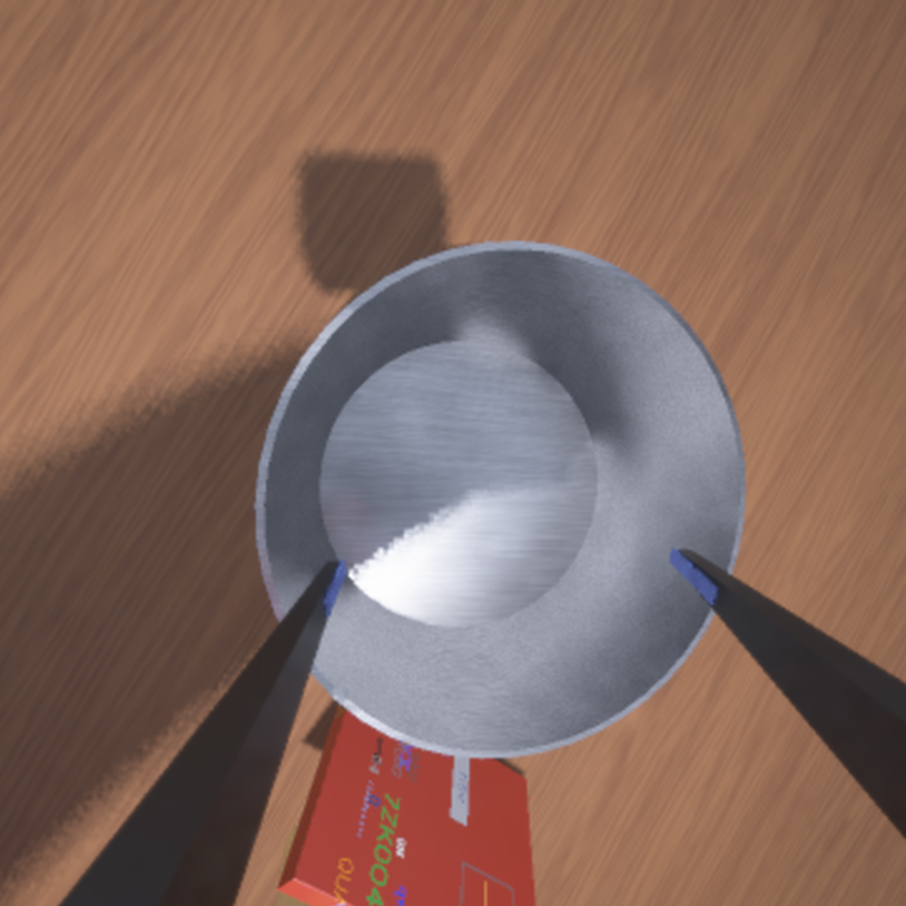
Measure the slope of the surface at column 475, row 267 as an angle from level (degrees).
around 84 deg
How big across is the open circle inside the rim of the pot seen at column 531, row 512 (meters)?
around 0.18 meters
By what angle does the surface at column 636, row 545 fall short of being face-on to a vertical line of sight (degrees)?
around 80 deg
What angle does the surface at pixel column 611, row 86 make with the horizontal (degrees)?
around 0 deg
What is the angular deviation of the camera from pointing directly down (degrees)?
around 14 deg
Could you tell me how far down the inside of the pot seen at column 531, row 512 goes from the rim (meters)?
around 0.08 meters
